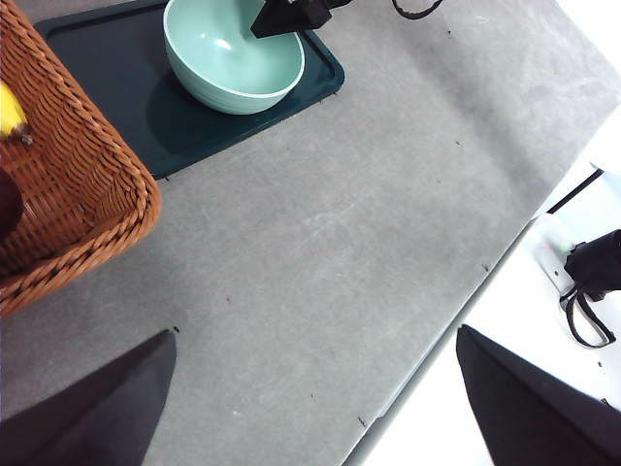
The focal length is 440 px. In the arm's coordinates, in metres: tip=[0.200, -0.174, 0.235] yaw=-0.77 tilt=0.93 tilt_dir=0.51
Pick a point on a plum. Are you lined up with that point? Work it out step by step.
Plum: pixel (6, 201)
Where the gripper would land if it went straight down: (206, 428)
Gap right in the image: about -0.135 m
Gap up in the image: about 0.107 m
Image right, in the arm's axes = (cos(yaw), sin(yaw)) = (cos(-0.77), sin(-0.77)) = (0.718, -0.696)
Image up, in the arm's axes = (-sin(yaw), cos(yaw)) = (0.696, 0.718)
Move = gap right * image right + gap up * image up = -0.135 * (0.718, -0.696) + 0.107 * (0.696, 0.718) = (-0.022, 0.171) m
New position = tip + move = (0.200, -0.174) + (-0.022, 0.171) = (0.178, -0.003) m
Length of the move = sqrt((-0.022)^2 + 0.171^2) = 0.172 m
Lined up (within 0.02 m)? 0.172 >= 0.02, so no
